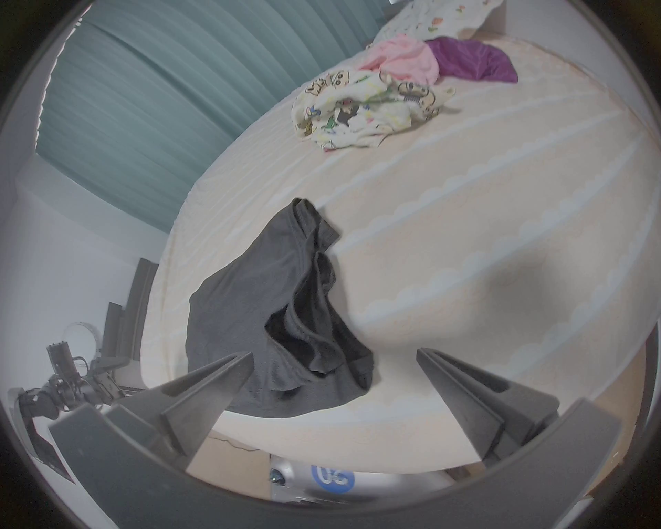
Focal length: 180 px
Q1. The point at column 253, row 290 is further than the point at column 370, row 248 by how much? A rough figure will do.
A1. approx. 4 centimeters

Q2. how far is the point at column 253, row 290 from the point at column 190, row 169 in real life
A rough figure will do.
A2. approx. 198 centimeters

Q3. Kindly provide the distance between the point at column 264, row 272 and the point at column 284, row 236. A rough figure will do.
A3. approx. 5 centimeters

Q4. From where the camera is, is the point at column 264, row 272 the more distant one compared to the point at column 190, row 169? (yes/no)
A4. no

